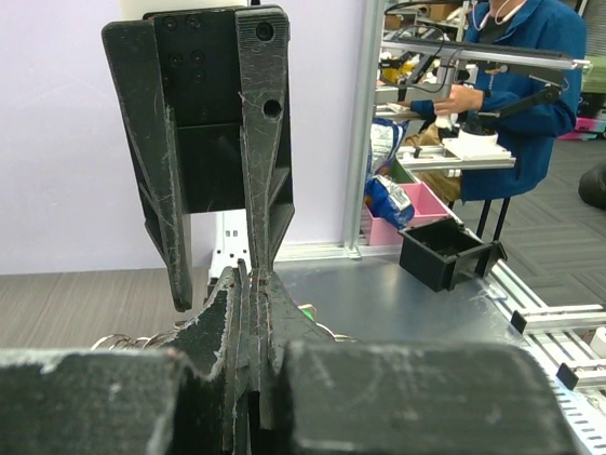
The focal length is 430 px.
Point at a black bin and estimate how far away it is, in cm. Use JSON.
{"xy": [448, 246], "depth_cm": 85.4}
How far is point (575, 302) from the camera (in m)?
1.893
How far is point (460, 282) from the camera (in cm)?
78.0
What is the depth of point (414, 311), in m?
0.720
